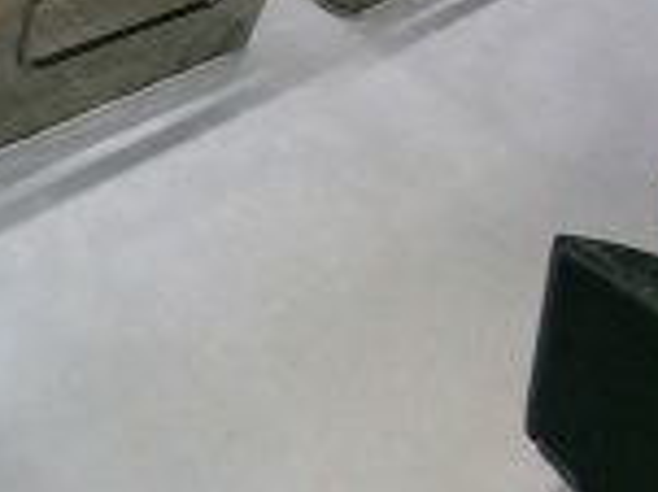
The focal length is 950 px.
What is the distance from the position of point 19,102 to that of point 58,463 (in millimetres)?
101

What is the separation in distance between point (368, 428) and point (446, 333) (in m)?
0.047

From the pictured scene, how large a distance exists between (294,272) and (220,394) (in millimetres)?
51

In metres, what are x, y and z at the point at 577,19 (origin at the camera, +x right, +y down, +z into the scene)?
(0.103, -0.099, 0.442)

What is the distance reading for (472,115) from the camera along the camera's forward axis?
0.365m

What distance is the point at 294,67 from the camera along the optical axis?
0.342 meters

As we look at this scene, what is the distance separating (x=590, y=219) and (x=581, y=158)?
0.033 m

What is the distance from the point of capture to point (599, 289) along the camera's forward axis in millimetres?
96

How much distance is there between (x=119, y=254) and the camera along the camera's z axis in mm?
256

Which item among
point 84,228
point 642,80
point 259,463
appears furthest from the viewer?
point 642,80

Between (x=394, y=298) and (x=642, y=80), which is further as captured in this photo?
(x=642, y=80)

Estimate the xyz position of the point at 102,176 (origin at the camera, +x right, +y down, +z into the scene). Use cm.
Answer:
(-6.7, -2.1, 27.2)

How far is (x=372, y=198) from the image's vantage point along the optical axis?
0.313m

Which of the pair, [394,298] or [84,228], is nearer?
[84,228]

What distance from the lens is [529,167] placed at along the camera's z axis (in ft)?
1.170

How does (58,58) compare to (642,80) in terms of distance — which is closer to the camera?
(58,58)

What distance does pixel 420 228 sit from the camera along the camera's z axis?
0.313m

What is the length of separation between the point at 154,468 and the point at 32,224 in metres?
0.077

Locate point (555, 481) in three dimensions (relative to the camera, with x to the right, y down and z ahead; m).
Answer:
(0.056, 0.061, 0.267)

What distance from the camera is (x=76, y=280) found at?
244 millimetres

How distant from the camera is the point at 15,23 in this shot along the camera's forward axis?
8.75 inches

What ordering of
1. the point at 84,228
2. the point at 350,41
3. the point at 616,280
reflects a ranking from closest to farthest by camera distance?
the point at 616,280 → the point at 84,228 → the point at 350,41

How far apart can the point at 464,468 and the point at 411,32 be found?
191 millimetres
